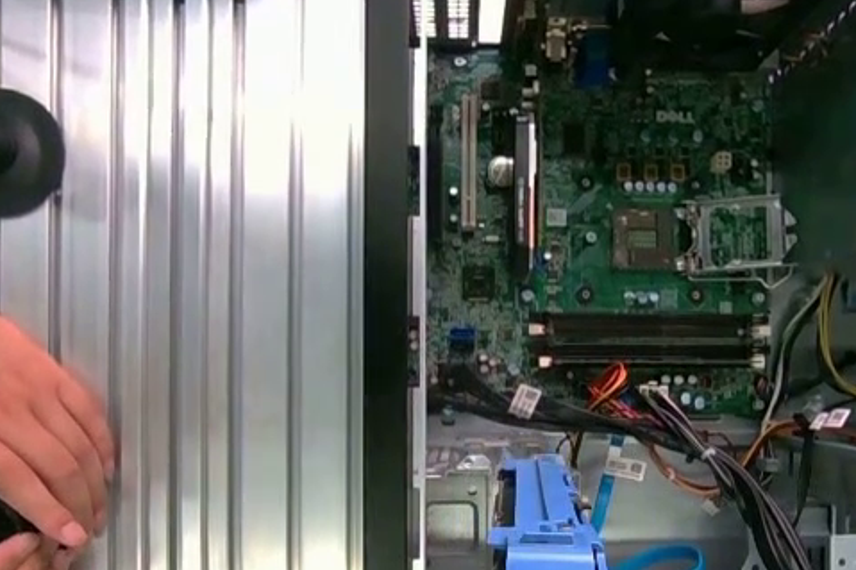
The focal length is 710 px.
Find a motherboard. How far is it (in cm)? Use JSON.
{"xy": [606, 215], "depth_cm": 47.3}
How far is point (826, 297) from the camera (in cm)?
46.5
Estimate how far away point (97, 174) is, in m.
0.47
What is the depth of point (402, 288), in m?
0.31
